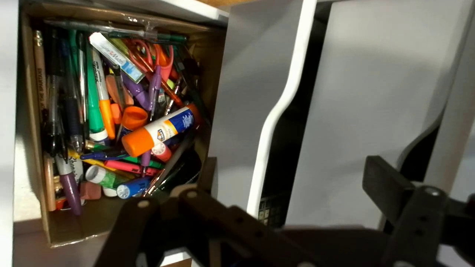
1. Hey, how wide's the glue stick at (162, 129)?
0.025 metres or so.
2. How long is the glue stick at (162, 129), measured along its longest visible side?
Looks like 0.101 metres.
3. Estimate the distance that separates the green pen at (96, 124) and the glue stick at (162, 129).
It's about 0.077 metres.
